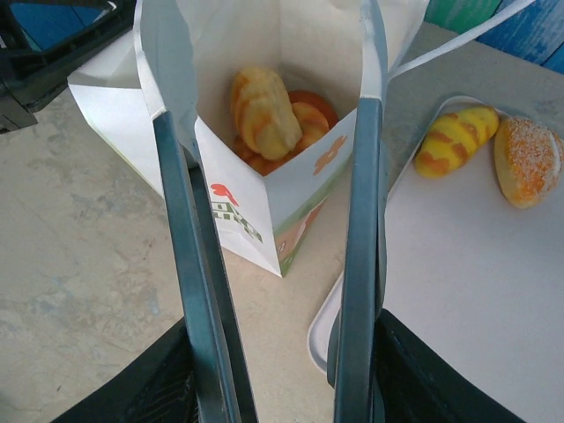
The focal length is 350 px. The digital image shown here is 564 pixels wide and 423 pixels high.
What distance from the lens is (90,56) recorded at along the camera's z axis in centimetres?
16.8

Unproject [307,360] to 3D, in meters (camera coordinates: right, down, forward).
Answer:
(0.026, 0.160, 0.363)

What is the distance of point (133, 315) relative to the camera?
15.19 inches

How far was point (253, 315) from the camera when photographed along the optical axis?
0.38 m

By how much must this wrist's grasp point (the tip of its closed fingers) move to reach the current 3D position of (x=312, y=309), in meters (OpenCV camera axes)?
(0.032, 0.077, 0.283)

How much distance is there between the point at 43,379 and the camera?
369 millimetres

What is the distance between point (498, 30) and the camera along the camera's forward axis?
47.4cm

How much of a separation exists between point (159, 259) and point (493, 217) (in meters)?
0.39

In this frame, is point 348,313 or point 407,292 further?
point 407,292

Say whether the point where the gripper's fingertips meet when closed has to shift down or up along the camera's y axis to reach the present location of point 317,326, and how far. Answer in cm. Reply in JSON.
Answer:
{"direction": "down", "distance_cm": 9.3}

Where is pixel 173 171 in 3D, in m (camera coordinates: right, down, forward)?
(-0.030, -0.010, 0.095)

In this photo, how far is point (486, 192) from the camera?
0.41m

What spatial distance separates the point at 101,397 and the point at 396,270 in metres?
0.37

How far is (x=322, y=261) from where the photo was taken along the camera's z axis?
0.40 meters

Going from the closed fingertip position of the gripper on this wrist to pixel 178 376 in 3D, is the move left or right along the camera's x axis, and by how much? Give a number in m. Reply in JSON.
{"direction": "left", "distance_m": 0.023}

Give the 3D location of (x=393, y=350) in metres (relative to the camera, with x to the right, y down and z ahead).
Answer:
(0.023, 0.030, 0.072)

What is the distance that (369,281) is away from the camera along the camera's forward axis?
80 millimetres

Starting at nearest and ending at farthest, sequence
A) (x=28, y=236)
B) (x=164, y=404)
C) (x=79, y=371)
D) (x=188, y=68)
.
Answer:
1. (x=164, y=404)
2. (x=188, y=68)
3. (x=79, y=371)
4. (x=28, y=236)

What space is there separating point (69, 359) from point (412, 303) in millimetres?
380

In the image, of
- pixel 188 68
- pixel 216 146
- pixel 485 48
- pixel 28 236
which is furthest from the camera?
pixel 485 48

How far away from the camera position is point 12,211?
43.2cm

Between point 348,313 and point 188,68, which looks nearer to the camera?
point 348,313

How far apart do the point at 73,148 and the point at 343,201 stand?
36.1 centimetres

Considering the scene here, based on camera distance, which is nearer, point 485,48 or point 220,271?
point 220,271

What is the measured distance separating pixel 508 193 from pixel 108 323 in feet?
1.56

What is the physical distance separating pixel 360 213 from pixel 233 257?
12.92 inches

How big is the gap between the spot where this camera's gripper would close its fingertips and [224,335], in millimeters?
18
